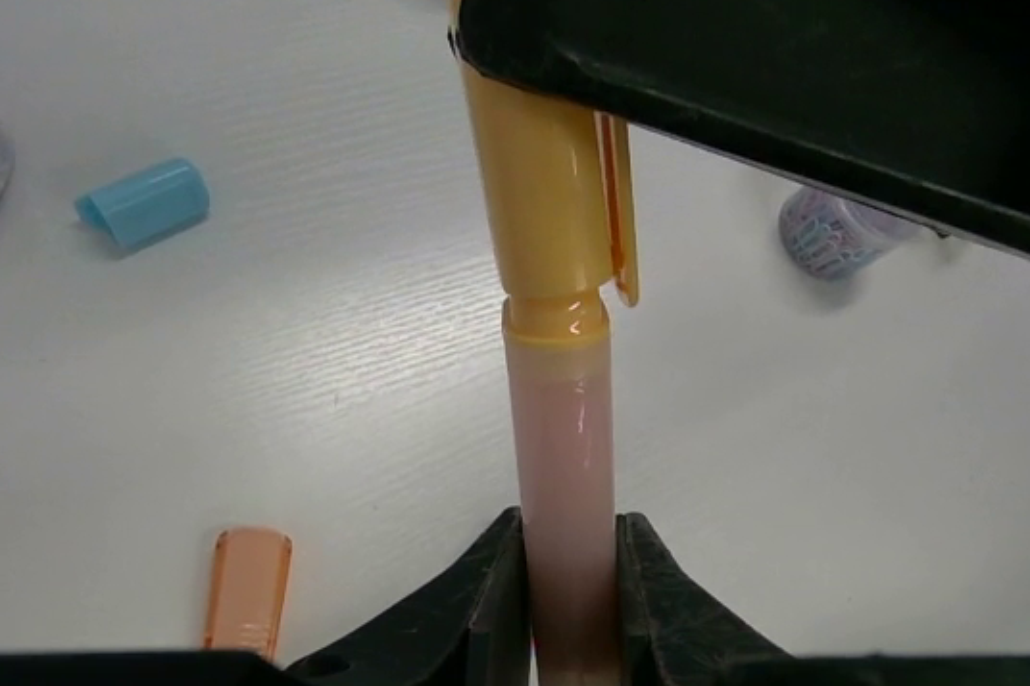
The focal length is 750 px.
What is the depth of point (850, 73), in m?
0.080
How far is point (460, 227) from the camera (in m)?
0.350
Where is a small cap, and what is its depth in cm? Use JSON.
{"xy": [162, 200], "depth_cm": 28.9}
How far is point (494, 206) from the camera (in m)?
0.091
